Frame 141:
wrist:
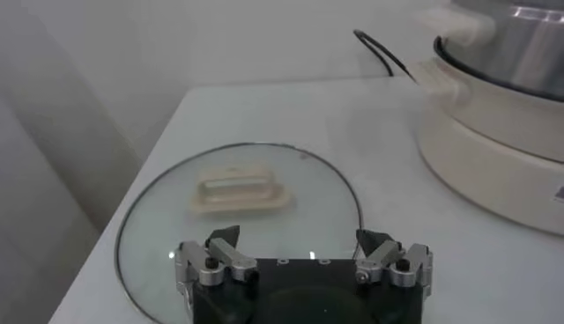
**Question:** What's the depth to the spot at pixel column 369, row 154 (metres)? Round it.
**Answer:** Around 0.44 m.

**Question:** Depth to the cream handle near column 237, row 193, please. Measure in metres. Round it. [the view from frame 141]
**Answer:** Around 0.33 m.

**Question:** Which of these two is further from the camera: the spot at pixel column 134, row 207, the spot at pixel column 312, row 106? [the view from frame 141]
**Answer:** The spot at pixel column 312, row 106.

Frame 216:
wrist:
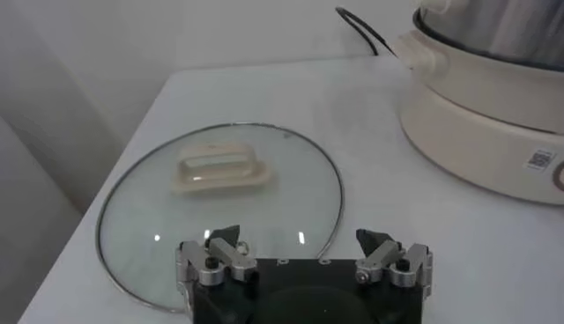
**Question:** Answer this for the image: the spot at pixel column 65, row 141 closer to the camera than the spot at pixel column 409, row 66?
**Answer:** No.

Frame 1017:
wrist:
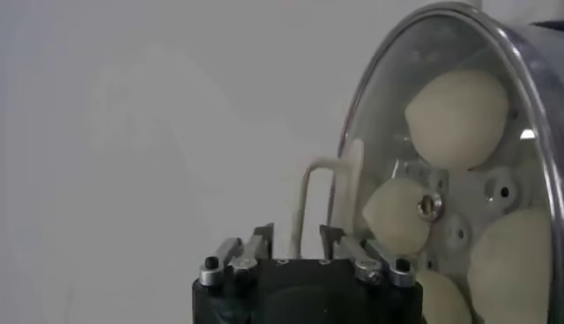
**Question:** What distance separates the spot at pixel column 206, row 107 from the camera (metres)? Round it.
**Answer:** Around 0.49 m.

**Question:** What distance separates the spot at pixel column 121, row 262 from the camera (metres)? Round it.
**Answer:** Around 0.50 m.

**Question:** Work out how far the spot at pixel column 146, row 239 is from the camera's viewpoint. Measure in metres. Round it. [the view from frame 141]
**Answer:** Around 0.32 m.

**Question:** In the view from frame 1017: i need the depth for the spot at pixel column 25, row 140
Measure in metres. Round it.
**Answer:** Around 0.48 m.

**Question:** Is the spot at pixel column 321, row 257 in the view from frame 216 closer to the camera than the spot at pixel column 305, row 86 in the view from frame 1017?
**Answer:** Yes.

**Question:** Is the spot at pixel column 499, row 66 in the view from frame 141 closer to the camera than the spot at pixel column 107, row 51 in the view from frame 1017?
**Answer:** Yes.

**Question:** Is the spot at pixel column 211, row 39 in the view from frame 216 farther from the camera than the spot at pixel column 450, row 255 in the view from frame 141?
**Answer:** Yes.

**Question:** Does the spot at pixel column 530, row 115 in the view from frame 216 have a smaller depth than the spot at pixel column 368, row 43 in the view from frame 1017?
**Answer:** Yes.

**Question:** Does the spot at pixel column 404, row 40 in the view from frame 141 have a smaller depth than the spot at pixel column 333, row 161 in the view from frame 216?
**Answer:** No.

